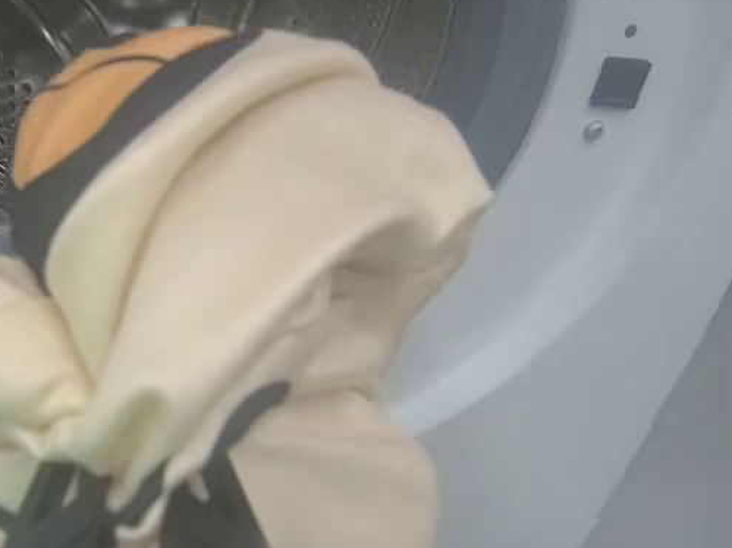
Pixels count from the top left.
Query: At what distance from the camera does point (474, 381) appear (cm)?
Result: 42.3 centimeters.
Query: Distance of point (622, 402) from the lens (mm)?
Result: 459 millimeters.
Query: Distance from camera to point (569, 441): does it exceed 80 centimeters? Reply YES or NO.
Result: NO.
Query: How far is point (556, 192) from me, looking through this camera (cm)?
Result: 39.6 centimeters.
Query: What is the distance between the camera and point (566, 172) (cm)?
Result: 39.2 centimeters.
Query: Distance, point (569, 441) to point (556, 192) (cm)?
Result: 15.7 centimeters.
